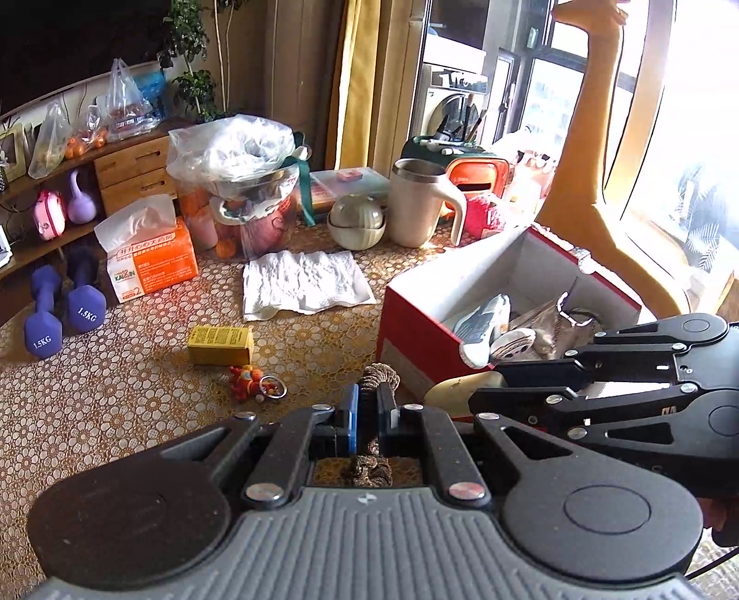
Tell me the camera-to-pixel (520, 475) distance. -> 60 millimetres.
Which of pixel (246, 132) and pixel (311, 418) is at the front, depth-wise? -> Pixel (311, 418).
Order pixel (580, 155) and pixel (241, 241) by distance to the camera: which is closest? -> Pixel (241, 241).
